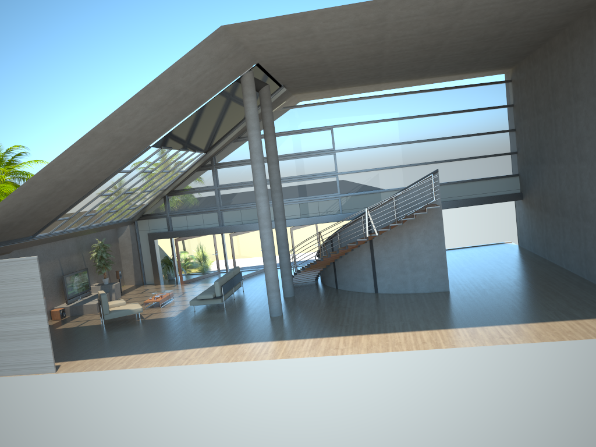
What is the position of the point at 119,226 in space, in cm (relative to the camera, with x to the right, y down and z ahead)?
(-739, 11, 2130)

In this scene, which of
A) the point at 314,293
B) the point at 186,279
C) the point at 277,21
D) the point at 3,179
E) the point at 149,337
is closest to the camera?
the point at 277,21

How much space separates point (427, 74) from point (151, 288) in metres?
14.0

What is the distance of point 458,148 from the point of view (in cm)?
2048

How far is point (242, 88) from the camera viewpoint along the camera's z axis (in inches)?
564

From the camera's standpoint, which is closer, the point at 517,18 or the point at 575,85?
the point at 517,18

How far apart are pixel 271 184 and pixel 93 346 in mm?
7130

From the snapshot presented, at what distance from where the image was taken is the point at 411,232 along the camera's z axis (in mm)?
15374

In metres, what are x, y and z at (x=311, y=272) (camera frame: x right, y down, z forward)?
(0.47, 1.66, 17.59)

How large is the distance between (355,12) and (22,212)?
31.4 feet

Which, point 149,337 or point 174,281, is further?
point 174,281

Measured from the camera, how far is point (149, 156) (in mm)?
15558

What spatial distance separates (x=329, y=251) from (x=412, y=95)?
293 inches

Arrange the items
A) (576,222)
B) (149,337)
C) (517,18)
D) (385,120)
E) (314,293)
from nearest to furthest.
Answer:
(517,18) → (149,337) → (576,222) → (314,293) → (385,120)

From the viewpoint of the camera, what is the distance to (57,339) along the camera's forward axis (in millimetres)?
15069

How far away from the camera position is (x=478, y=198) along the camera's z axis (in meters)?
20.4

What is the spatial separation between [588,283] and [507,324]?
430 cm

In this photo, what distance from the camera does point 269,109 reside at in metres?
16.6

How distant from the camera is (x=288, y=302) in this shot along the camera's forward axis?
16324 millimetres

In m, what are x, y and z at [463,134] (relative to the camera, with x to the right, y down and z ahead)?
(6.54, -3.52, 20.46)

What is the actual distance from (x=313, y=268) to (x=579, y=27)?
10270 mm

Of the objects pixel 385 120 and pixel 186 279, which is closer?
pixel 385 120

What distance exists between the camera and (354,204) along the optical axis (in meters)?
20.6
